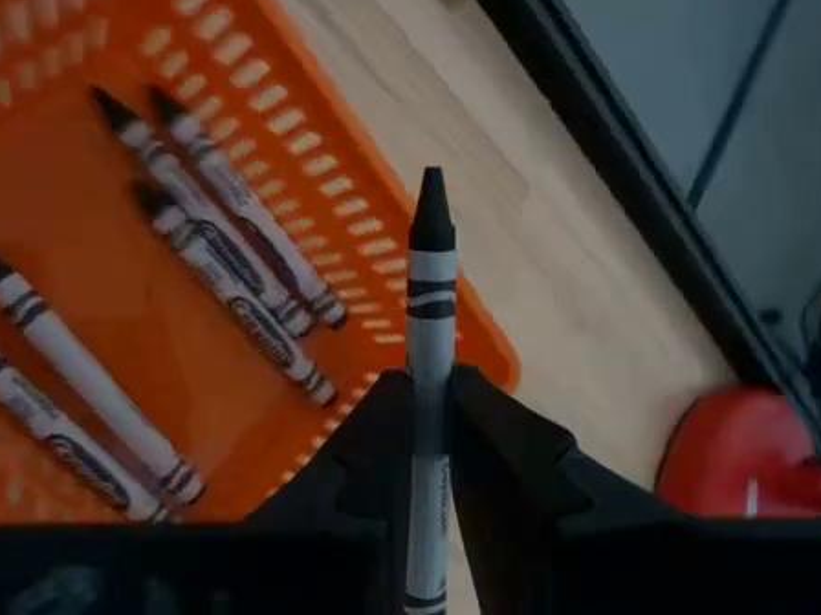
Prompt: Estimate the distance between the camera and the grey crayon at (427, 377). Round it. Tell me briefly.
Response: Roughly 10 cm.

